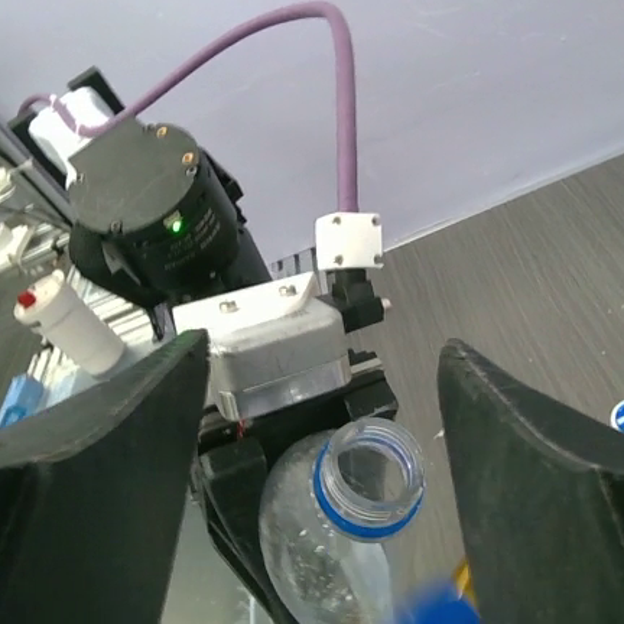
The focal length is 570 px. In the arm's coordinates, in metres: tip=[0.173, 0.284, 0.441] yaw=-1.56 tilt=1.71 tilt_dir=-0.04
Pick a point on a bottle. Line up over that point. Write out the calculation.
Bottle: pixel (344, 493)
Spot straight below the gripper: (363, 413)
Error right in the picture: about -0.008 m
Error up in the picture: about -0.021 m
Picture right, in the arm's axes = (cos(yaw), sin(yaw)) = (cos(-1.56), sin(-1.56)) = (0.011, -1.000)
Picture up, in the arm's axes = (-sin(yaw), cos(yaw)) = (1.000, 0.011)
Move = error right * picture right + error up * picture up = -0.008 * (0.011, -1.000) + (-0.021) * (1.000, 0.011) = (-0.021, 0.008) m
New position = tip + move = (0.173, 0.284) + (-0.021, 0.008) = (0.152, 0.292) m
Distance to move = sqrt((-0.021)^2 + 0.008^2) = 0.022 m
Already lined up (within 0.02 m)? 0.022 >= 0.02, so no
